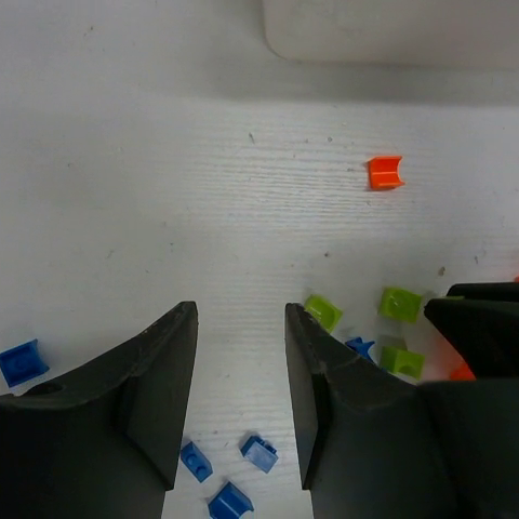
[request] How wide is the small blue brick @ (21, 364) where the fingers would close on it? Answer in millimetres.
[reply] 17 mm
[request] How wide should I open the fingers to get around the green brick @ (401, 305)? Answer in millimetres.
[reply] 21 mm
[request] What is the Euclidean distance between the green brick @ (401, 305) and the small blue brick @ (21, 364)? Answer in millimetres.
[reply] 189 mm
